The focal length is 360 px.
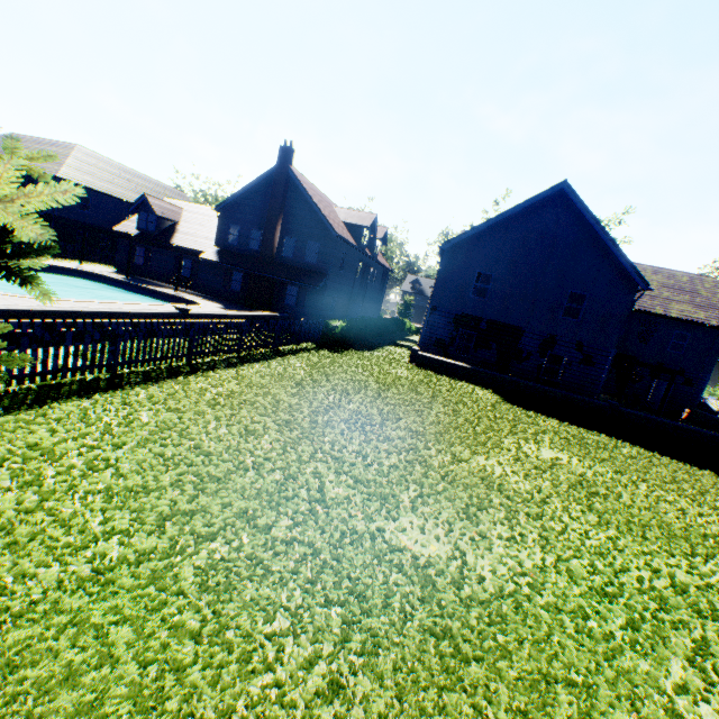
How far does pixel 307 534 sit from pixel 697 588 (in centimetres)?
624

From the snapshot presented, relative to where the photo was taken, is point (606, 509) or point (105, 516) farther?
point (606, 509)

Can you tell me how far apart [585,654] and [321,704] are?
2969 millimetres

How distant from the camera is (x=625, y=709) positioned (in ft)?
11.1

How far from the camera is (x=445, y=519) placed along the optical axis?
5.87 m

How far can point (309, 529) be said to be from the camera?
481cm

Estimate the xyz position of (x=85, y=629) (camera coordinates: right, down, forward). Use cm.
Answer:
(-224, 221, 294)

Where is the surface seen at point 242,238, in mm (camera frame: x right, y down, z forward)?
(-9384, -9653, 28734)

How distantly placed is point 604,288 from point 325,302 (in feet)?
59.7

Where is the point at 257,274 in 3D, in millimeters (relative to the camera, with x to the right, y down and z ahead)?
(-7928, -6614, 28031)

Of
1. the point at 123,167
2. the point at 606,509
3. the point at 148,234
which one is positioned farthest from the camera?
the point at 123,167

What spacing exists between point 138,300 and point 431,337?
68.9 feet

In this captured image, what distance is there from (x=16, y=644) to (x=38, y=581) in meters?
0.58

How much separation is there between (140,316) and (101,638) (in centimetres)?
1154

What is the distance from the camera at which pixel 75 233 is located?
118 ft

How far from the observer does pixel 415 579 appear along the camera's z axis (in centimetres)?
435

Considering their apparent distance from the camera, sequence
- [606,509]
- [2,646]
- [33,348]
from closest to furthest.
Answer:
[2,646], [33,348], [606,509]

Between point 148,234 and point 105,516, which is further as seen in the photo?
point 148,234

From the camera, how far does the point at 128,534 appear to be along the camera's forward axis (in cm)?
403

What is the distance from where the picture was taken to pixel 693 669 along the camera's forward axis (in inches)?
160

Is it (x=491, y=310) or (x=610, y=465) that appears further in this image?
(x=491, y=310)

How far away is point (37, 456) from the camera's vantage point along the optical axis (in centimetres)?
492

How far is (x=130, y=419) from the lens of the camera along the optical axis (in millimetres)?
6469
